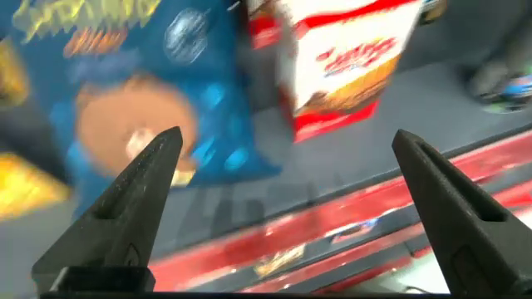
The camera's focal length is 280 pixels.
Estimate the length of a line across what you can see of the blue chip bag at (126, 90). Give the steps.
Real size ≈ 14.5 cm
Edge pixels: (41, 106), (238, 69)
Size in pixels = √((238 − 41)² + (106 − 69)²) = 200 px
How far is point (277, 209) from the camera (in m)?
0.266
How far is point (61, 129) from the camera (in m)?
0.192
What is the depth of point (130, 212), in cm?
8.1
